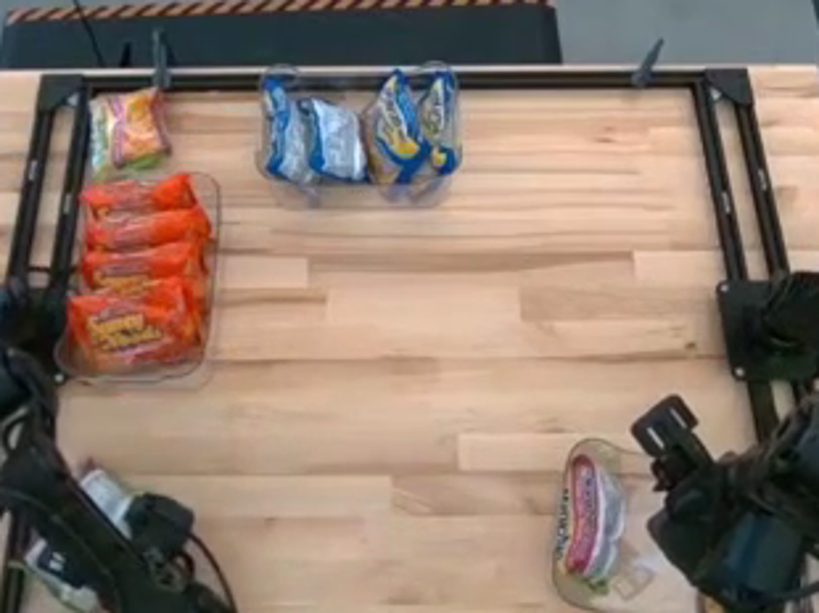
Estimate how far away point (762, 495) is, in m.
0.601
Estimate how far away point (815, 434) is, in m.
0.570
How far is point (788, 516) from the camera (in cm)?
59.2
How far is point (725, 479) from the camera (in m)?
0.680
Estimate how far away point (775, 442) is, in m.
0.599
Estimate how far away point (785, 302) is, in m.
0.890
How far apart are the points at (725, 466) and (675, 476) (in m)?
0.053
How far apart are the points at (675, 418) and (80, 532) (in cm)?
50.5
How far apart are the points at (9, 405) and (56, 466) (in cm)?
6.8
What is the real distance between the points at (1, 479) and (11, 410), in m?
0.060
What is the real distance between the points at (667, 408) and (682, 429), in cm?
2.2
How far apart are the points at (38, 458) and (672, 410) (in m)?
0.528
